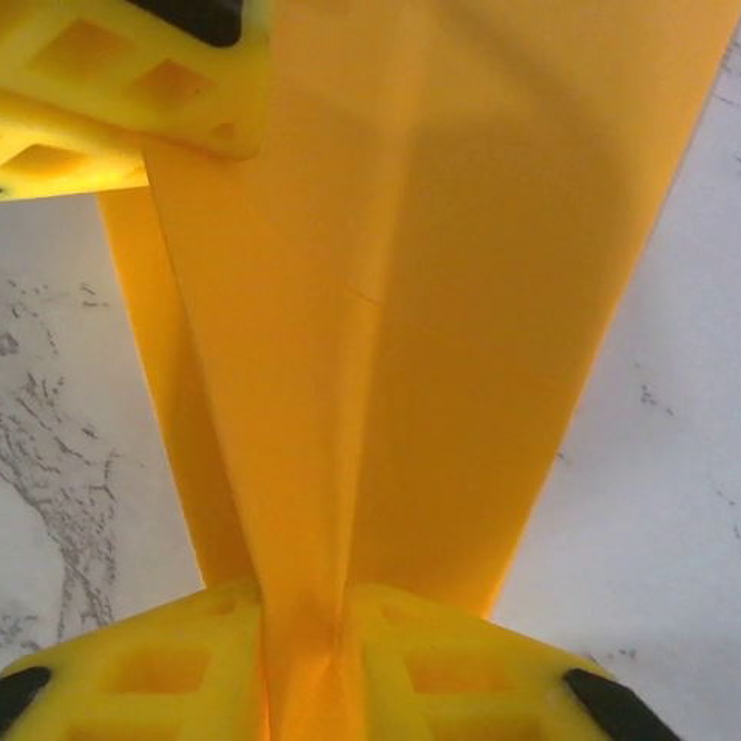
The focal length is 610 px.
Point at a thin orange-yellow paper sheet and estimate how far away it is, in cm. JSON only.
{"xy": [402, 281], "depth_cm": 10.2}
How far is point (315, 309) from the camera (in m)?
0.101
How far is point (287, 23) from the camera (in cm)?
11.5
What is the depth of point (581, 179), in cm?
10.7
